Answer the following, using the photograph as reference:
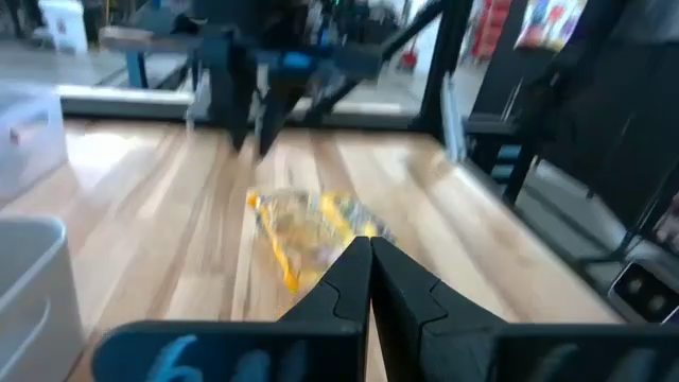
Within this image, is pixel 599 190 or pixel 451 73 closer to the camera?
pixel 451 73

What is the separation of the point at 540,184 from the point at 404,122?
95.19 inches

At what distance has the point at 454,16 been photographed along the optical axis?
1.775 feet

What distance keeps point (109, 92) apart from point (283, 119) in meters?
0.526

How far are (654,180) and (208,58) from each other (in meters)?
2.484

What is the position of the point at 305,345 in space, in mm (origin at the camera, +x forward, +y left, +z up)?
(35, 4, -16)

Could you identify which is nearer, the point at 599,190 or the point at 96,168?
the point at 96,168

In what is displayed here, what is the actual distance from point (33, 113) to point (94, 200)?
112mm

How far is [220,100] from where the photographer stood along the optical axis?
10.31 inches

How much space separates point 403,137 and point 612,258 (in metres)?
1.904

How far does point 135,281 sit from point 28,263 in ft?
0.249

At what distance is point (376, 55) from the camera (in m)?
0.231

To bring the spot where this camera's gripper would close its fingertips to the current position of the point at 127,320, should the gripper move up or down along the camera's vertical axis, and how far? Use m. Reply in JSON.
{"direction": "down", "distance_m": 0.069}

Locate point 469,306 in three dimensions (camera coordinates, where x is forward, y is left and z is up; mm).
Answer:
(64, -24, -21)

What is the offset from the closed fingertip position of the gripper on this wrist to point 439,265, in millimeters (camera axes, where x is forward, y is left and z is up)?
(213, -82, -48)

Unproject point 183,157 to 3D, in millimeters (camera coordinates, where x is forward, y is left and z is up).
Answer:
(462, 214, 49)

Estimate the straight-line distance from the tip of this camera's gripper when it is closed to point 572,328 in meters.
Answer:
0.075

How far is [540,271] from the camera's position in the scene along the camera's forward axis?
0.330m

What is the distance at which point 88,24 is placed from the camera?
15.298ft

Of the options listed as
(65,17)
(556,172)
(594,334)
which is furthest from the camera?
(65,17)

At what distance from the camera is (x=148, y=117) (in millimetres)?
556

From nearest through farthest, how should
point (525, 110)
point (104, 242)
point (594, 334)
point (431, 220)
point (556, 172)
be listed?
point (594, 334), point (104, 242), point (431, 220), point (525, 110), point (556, 172)

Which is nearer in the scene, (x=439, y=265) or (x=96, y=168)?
(x=439, y=265)

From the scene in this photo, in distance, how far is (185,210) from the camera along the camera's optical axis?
357 millimetres

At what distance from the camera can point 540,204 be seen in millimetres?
2327

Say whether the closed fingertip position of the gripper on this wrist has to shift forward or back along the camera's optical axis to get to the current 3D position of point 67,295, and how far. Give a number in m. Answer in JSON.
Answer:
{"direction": "forward", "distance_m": 0.080}

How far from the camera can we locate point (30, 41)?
15.279 feet
